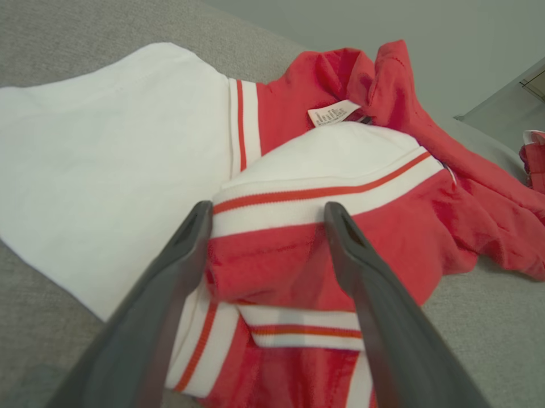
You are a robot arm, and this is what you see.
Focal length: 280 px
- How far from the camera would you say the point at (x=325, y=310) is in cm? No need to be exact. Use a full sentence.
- The point at (x=325, y=310) lies at roughly 11 centimeters from the camera.
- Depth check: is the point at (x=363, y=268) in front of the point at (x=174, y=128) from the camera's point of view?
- Yes.
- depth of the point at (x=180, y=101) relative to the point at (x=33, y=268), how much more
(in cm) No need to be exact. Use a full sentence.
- In this image, the point at (x=180, y=101) is behind the point at (x=33, y=268) by roughly 5 centimeters.
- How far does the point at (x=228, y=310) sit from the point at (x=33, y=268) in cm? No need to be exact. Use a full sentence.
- The distance from the point at (x=33, y=268) to the point at (x=228, y=310) is 7 centimeters.
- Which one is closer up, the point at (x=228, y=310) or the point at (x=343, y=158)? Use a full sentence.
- In this photo, of the point at (x=228, y=310) and the point at (x=343, y=158), the one closer to the camera is the point at (x=228, y=310).
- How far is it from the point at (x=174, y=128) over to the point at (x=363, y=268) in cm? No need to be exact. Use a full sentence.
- The direct distance between the point at (x=174, y=128) and the point at (x=363, y=268) works out to 11 centimeters.
